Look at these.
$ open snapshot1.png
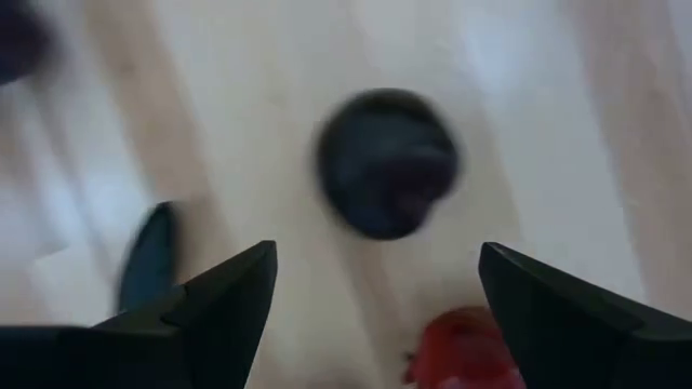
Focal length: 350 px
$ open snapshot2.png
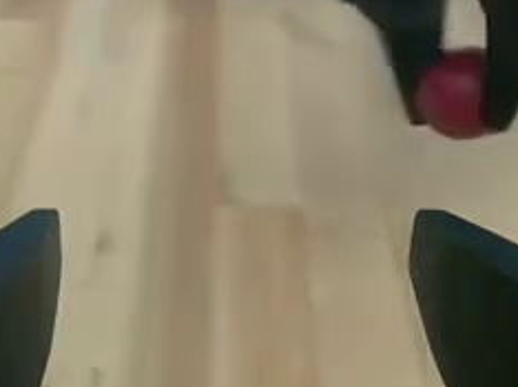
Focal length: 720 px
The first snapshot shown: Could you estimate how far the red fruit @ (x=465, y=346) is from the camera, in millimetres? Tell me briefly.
Somewhere near 137 mm.

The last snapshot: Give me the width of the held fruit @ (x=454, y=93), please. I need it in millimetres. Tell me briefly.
Roughly 32 mm.

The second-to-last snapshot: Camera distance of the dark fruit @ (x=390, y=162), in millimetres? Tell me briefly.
123 mm.

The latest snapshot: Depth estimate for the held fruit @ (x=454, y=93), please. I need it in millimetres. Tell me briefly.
Maybe 359 mm.

